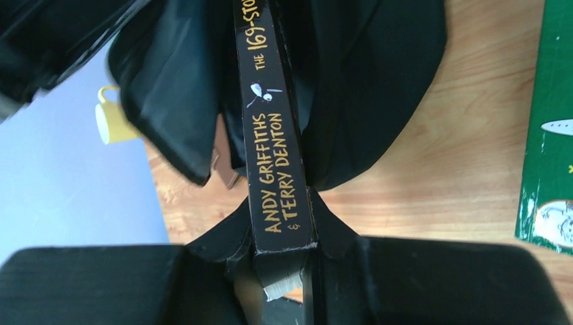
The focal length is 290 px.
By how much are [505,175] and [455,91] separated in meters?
0.059

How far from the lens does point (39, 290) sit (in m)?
0.031

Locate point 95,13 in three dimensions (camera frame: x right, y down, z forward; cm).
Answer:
(-8.2, -6.5, 12.6)

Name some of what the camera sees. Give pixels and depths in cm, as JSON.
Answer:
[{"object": "book", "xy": [267, 122], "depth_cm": 9.7}]

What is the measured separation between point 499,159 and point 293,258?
0.156 meters

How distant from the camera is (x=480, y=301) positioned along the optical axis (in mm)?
30

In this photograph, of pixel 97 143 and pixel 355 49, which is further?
pixel 97 143

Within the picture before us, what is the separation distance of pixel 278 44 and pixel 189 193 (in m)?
0.513

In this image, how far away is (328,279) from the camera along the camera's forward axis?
0.213 ft

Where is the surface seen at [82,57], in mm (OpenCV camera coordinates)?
(-91, -46, 129)

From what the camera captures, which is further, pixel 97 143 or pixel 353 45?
pixel 97 143

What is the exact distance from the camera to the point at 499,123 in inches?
6.67

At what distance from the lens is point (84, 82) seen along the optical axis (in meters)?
0.729

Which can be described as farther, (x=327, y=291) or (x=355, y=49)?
(x=355, y=49)

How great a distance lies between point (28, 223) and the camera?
24.63 inches

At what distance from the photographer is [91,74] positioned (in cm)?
74.0

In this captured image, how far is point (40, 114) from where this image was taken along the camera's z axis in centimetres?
66.7

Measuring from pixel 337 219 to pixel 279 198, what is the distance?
0.077 ft
